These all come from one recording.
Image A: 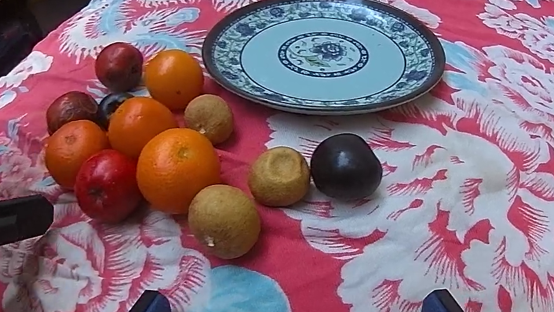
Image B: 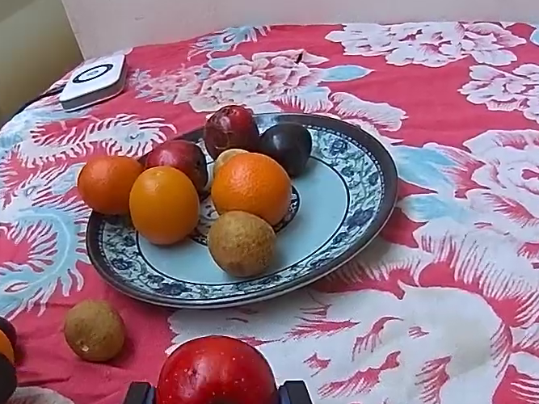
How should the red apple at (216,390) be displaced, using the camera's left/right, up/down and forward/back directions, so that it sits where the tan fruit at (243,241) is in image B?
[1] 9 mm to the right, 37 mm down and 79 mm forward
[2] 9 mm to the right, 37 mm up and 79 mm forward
2
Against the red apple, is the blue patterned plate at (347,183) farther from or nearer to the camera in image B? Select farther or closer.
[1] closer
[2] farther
2
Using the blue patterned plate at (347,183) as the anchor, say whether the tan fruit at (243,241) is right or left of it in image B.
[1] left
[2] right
1
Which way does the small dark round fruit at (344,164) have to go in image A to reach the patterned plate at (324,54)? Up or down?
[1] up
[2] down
1
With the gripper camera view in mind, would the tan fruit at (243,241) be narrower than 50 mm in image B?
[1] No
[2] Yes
2
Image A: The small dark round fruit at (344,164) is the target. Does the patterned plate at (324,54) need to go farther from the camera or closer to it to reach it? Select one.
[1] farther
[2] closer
2
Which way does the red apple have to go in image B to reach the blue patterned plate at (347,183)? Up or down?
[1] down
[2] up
2
